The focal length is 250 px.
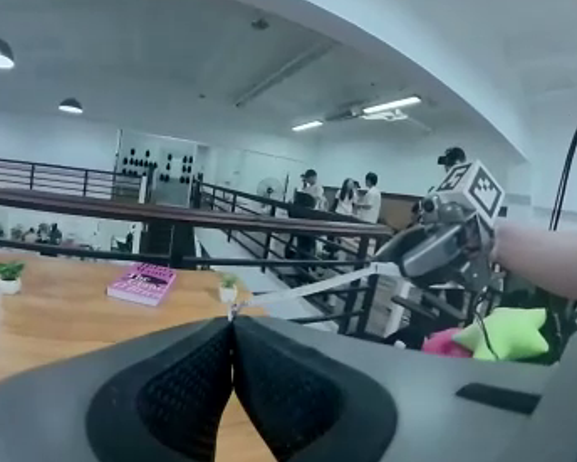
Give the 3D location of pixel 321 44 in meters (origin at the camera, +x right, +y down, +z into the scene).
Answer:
(0.616, -2.723, 3.247)

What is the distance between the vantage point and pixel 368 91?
4718mm

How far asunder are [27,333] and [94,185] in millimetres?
6317

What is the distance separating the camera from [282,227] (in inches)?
49.87

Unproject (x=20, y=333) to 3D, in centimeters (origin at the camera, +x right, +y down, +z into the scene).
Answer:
(-53.8, 24.8, 34.0)

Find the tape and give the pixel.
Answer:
(317, 284)

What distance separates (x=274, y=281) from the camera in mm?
2959

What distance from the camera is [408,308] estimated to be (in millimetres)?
1303

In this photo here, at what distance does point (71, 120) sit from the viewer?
4167 mm

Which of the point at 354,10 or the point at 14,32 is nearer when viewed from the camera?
the point at 354,10

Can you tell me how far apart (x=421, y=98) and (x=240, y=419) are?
16.778 ft

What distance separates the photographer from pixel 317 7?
1.047 m

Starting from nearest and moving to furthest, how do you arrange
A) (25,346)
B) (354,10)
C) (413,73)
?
(25,346)
(354,10)
(413,73)

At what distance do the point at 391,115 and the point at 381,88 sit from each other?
0.628 m

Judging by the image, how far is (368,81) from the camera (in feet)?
14.053

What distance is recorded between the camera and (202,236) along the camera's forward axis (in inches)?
221.63

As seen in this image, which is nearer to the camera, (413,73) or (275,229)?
(275,229)

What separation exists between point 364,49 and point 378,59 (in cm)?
15.6
